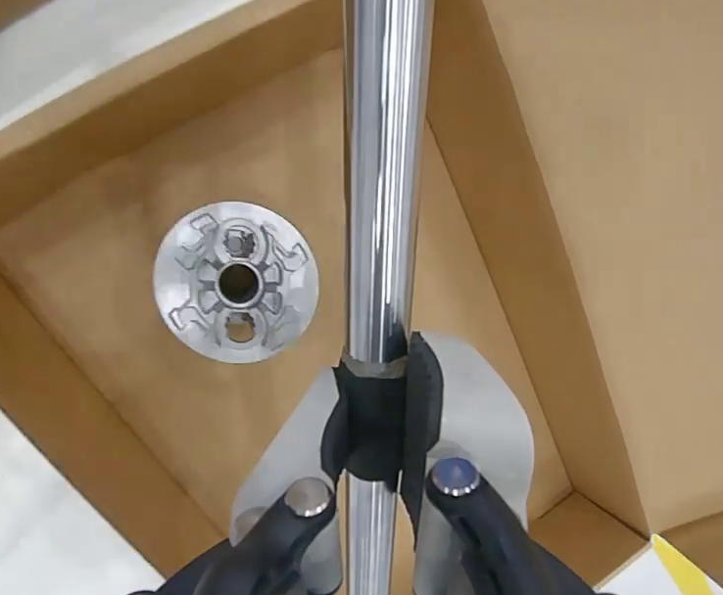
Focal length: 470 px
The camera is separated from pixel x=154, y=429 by 233 mm.
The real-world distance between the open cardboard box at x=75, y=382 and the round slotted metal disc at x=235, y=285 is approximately 94 mm.
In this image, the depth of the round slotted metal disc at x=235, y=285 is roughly 180 mm.
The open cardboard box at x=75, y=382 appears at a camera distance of 211 mm.
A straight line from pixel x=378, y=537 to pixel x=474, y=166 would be 166 mm long.
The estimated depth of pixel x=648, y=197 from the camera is 186 mm.
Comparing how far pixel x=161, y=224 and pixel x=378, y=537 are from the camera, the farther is pixel x=161, y=224.
